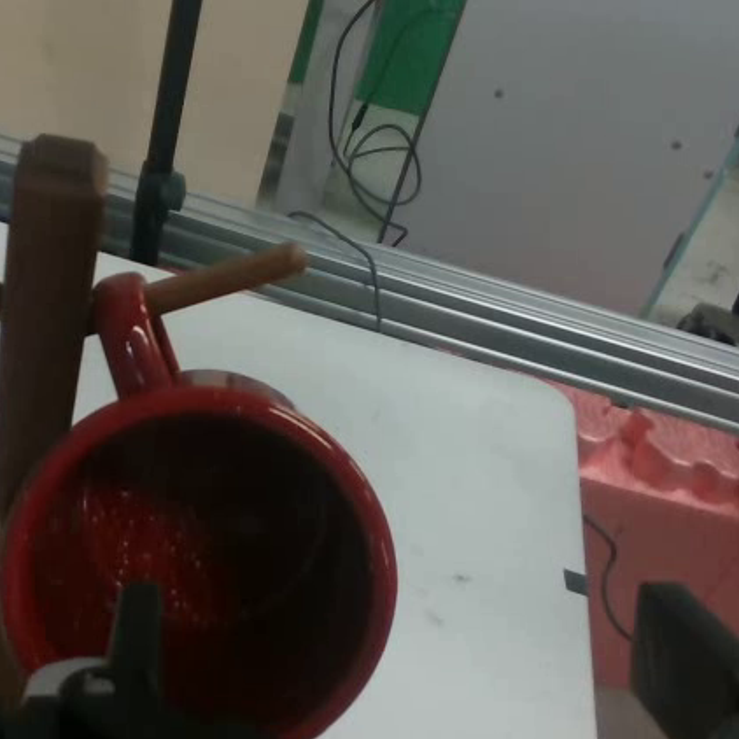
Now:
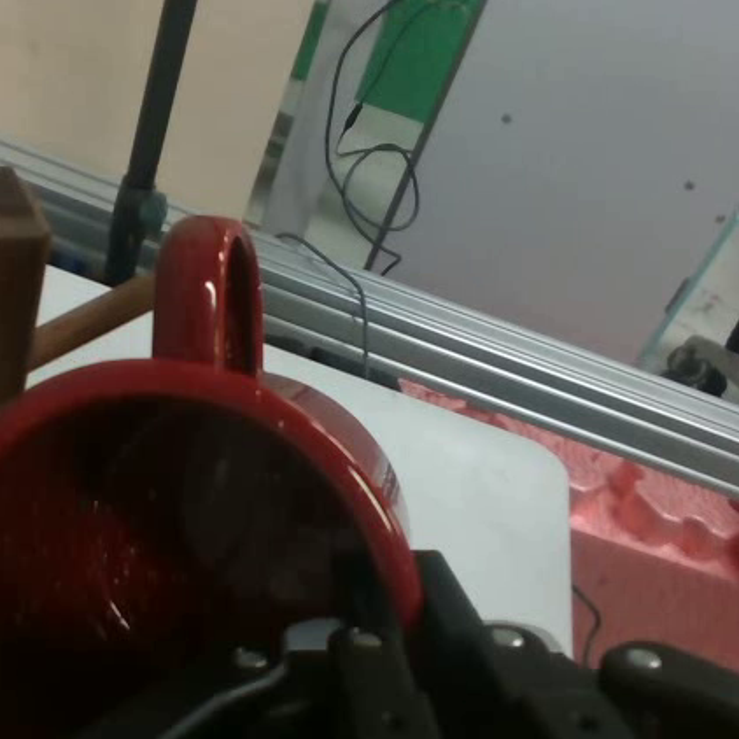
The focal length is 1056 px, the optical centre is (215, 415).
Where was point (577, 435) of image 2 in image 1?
[585, 384]
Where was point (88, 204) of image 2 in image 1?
[110, 194]
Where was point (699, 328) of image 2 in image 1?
[706, 297]
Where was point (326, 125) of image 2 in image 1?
[328, 111]
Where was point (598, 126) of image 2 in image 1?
[586, 94]
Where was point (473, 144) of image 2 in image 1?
[469, 119]
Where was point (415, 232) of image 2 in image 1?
[419, 204]
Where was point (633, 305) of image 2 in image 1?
[632, 263]
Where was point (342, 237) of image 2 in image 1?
[351, 231]
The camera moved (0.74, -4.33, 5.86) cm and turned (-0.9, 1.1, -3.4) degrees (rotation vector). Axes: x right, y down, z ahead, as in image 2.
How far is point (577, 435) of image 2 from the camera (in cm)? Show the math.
Match in image 1: (585, 384)
Lens distortion: small
Without the rotation = (585, 384) rotated by (0.9, -1.1, 3.4) degrees = (564, 389)
Shift in y = 389 - 435 = -46 px
Pixels from centre = 389 - 415 = -26 px
Depth = (focal length * move down - pixels from centre * move ahead) / shift = (1056 * (-4.33) - (-26) * 5.86) / (-46) = (-4572.48 - (-152.36)) / (-46) = -4420.12 / (-46) = 96.1 cm
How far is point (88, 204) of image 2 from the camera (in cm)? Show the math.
Match in image 1: (110, 194)
Lens distortion: small
Without the rotation = (110, 194) rotated by (0.9, -1.1, 3.4) degrees = (103, 170)
Shift in y = 170 - 204 = -34 px
Pixels from centre = 170 - 415 = -245 px
Depth = (focal length * move down - pixels from centre * move ahead) / shift = (1056 * (-4.33) - (-245) * 5.86) / (-34) = (-4572.48 - (-1435.7)) / (-34) = -3136.78 / (-34) = 92.3 cm
